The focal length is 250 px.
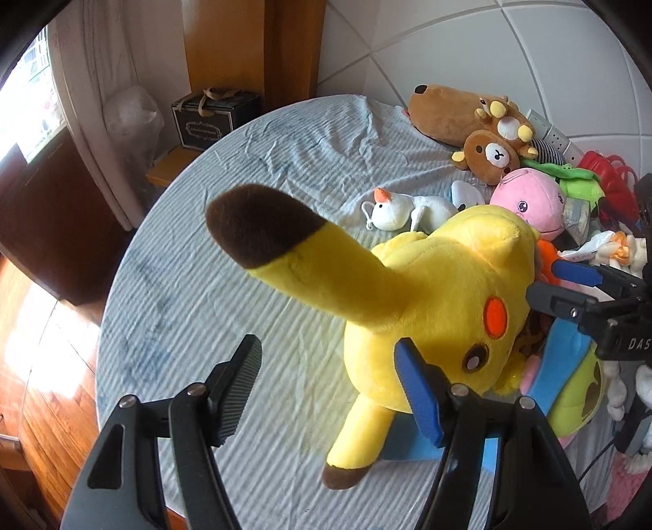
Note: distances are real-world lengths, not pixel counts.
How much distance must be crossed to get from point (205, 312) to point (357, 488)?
0.792 ft

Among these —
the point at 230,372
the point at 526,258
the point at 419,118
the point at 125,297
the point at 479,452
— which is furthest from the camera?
the point at 419,118

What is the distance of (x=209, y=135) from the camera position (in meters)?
0.584

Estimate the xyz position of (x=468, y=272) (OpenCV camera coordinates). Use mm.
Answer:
(84, -2, 131)

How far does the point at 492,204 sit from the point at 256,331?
390 mm

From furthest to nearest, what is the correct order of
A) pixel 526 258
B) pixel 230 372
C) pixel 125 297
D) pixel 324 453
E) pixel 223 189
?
pixel 223 189 → pixel 125 297 → pixel 324 453 → pixel 526 258 → pixel 230 372

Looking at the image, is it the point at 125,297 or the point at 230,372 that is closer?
the point at 230,372

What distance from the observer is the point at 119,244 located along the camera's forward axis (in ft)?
3.503

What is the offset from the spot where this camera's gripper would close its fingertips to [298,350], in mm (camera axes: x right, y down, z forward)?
(-27, 39, 109)

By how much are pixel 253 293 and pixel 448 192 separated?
358 mm

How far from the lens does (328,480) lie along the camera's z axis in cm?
15.7

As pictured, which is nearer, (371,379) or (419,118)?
(371,379)

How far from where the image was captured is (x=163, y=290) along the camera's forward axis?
0.828ft

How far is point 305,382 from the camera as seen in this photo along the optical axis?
0.736 feet

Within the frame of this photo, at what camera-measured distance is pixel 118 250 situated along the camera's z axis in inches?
41.55

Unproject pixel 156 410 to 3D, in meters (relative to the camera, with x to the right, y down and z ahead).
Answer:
(-0.061, 0.048, 0.065)

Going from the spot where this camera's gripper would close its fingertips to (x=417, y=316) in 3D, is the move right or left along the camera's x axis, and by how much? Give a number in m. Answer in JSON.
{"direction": "right", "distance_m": 0.049}

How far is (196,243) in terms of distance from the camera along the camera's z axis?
0.288m

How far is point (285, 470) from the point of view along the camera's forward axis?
17.9 cm

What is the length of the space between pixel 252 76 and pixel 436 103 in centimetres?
48.8

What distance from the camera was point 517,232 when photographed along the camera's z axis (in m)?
0.129

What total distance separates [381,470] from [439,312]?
7.04 inches

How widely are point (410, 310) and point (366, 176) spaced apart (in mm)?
302

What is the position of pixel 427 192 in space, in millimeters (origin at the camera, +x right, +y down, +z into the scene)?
(169, -138, 374)

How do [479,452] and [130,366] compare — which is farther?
[130,366]

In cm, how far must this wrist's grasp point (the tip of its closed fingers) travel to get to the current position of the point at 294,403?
12.2

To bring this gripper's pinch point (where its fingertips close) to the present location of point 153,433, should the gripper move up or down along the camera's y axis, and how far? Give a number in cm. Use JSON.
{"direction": "down", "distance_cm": 2.1}
